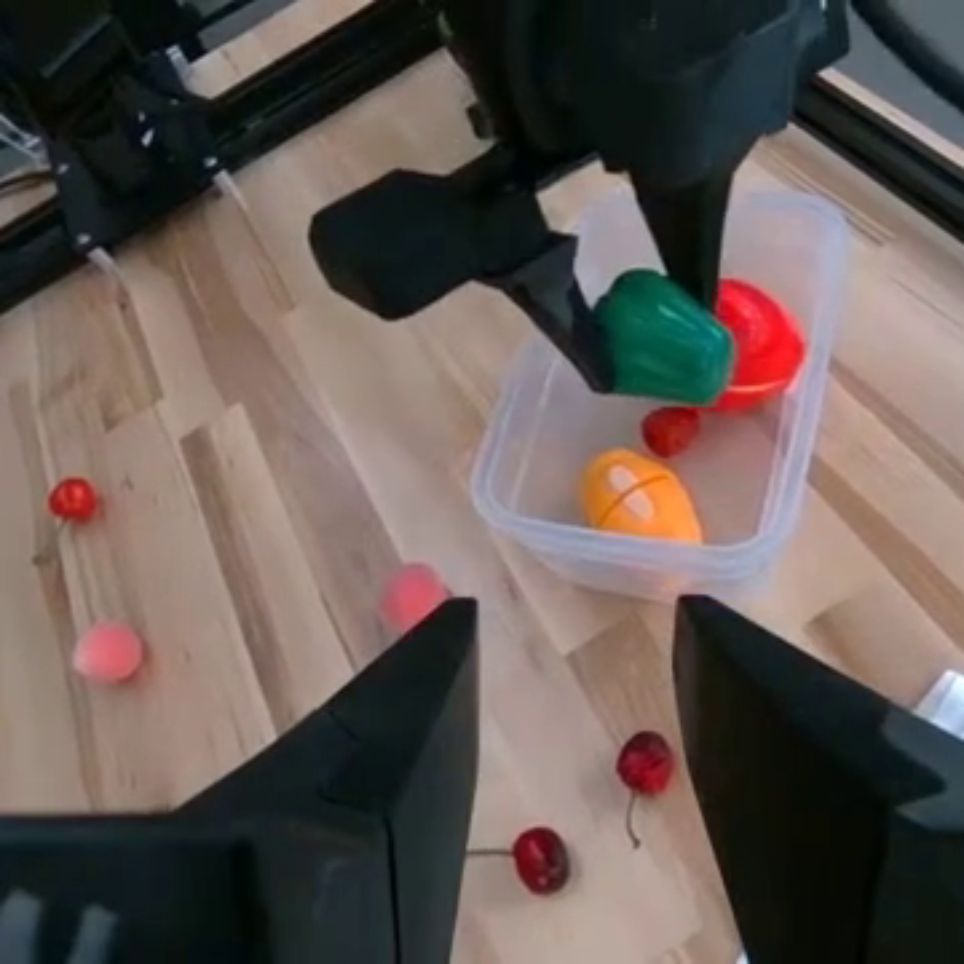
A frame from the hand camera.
Q1. Give the position of the cherry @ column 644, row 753 in the camera frame (x right, y down, z forward), in millimeters.
A1. [54, 104, 337]

